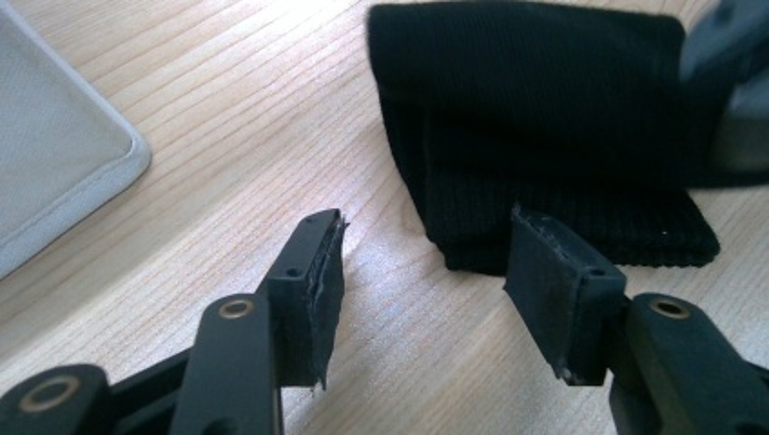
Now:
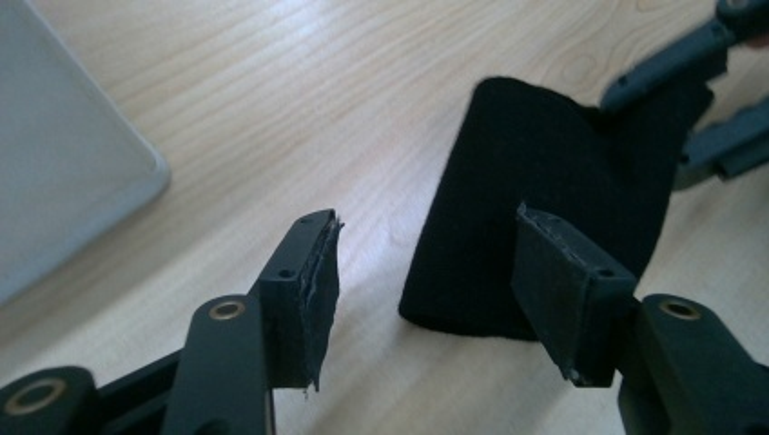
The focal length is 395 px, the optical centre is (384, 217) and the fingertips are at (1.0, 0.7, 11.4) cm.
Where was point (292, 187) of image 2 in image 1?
[289, 167]
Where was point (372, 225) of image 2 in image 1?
[380, 209]
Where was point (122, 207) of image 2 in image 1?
[94, 194]
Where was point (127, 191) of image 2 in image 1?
[99, 175]
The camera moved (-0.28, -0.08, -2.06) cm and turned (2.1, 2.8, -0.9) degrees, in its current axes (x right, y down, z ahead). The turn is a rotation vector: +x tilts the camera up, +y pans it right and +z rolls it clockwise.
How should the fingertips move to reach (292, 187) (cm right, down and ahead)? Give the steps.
Match in image 1: (289, 167)
Lens distortion: small
Corrected for the turn = (289, 167) rotated by (-2.1, -2.8, 0.9) degrees = (269, 179)
Shift in x = 269 - 292 = -23 px
Pixels from centre = 269 - 384 = -115 px
Depth = (focal length · move right - pixels from centre · move ahead) / shift = (395 · (-0.28) - (-115) · (-2.06)) / (-23) = (-110.6 - 236.9) / (-23) = -347.5 / (-23) = 15.1 cm
Right of the camera = (x - centre x) · depth / focal length = (292 - 384) · 15.1 / 395 = -3.5 cm
Down from the camera = (y - centre y) · depth / focal length = (187 - 217) · 15.1 / 395 = -1.1 cm
From the fingertips = (right, down, depth) - fingertips = (-3.5, -1.1, 15.1) - (1.0, 0.7, 11.4) = (-4.5, -1.8, 3.7) cm
Would closing now pinch that exact spot? no
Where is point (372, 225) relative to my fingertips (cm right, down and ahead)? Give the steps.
Match in image 1: (380, 209)
Lens distortion: small
Corrected for the turn = (380, 209) rotated by (-2.1, -2.8, 0.9) degrees = (361, 223)
Shift in x = 361 - 372 = -11 px
Pixels from centre = 361 - 384 = -23 px
Depth = (focal length · move right - pixels from centre · move ahead) / shift = (395 · (-0.28) - (-23) · (-2.06)) / (-11) = (-110.6 - 47.38) / (-11) = -157.98 / (-11) = 14.4 cm
Right of the camera = (x - centre x) · depth / focal length = (372 - 384) · 14.4 / 395 = -0.4 cm
Down from the camera = (y - centre y) · depth / focal length = (225 - 217) · 14.4 / 395 = 0.3 cm
From the fingertips = (right, down, depth) - fingertips = (-0.4, 0.3, 14.4) - (1.0, 0.7, 11.4) = (-1.4, -0.4, 3.0) cm
Would closing now pinch that exact spot? no
